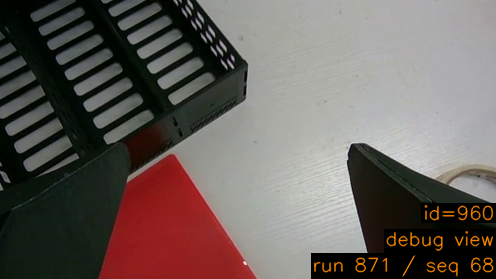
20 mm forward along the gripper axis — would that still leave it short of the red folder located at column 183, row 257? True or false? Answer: True.
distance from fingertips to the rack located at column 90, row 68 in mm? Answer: 334 mm.
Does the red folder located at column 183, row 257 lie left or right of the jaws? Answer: Left.
